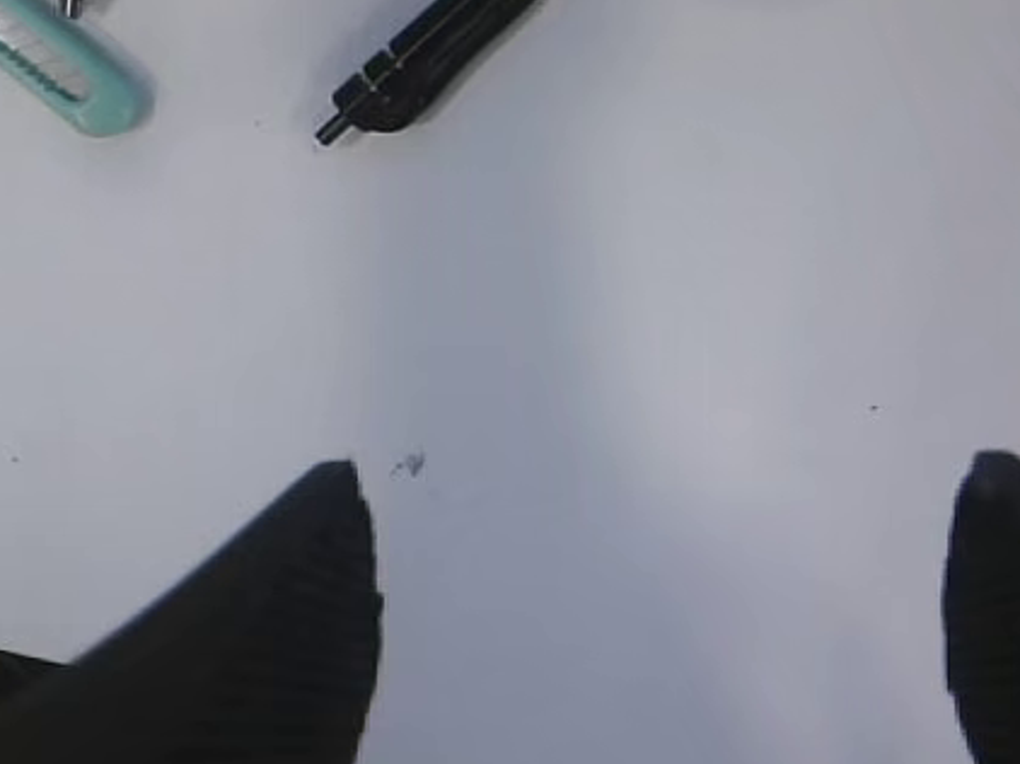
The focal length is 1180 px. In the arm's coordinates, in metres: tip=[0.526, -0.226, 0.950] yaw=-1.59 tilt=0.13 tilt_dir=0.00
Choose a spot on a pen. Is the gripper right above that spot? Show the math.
Pen: at (404, 80)
Going straight down, the gripper lands at: (642, 150)
Error right in the picture ≈ -0.051 m
Error up in the picture ≈ 0.017 m
Picture right, in the arm's axes = (cos(yaw), sin(yaw)) = (cos(-1.59), sin(-1.59)) = (-0.019, -1.000)
Picture up, in the arm's axes = (-sin(yaw), cos(yaw)) = (1.000, -0.019)
Move = error right · picture right + error up · picture up = -0.051 · (-0.019, -1.000) + 0.017 · (1.000, -0.019) = (0.018, 0.051) m
Goal = tip + move = (0.526, -0.226) + (0.018, 0.051) = (0.544, -0.175) m
Distance to move = √(0.018² + 0.051²) = 0.054 m
Lined up (within 0.02 m)? 0.054 ≥ 0.02, so no
